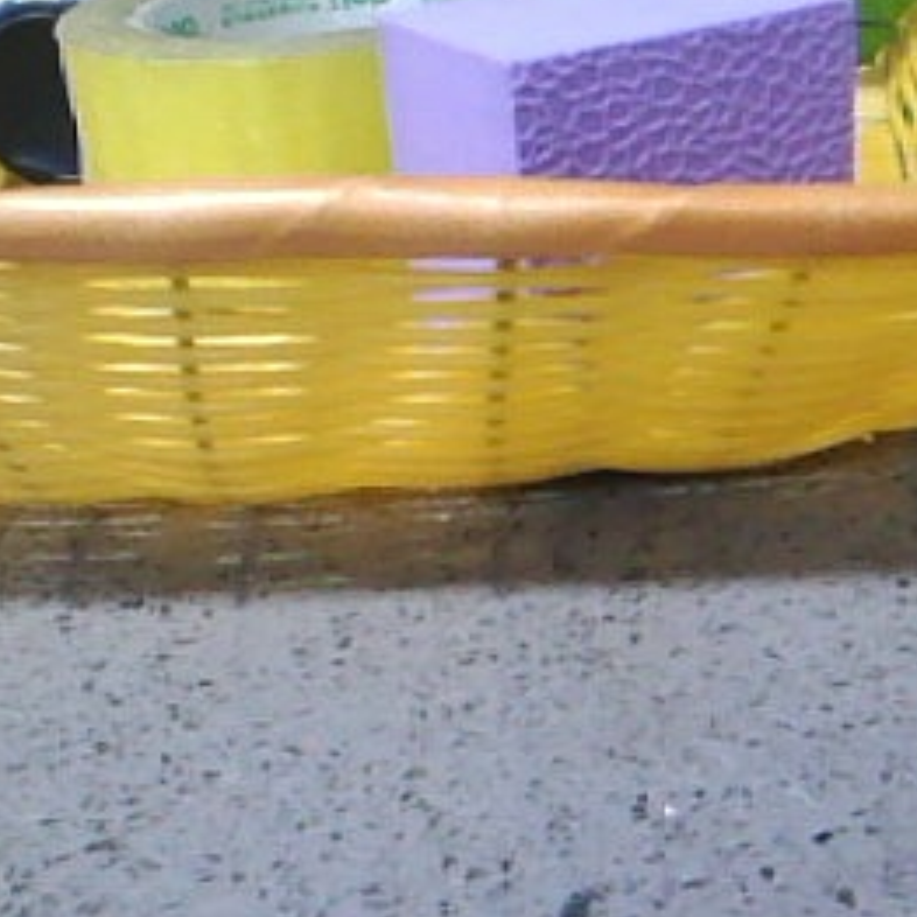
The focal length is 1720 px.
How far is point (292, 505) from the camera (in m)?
0.299
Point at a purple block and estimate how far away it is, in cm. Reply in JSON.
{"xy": [628, 75], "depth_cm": 26.0}
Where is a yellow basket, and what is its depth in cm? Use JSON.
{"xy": [285, 362], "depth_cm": 26.2}
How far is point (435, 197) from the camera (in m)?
0.235
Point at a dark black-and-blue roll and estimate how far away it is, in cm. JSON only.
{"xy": [15, 92], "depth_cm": 40.5}
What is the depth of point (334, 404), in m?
0.271
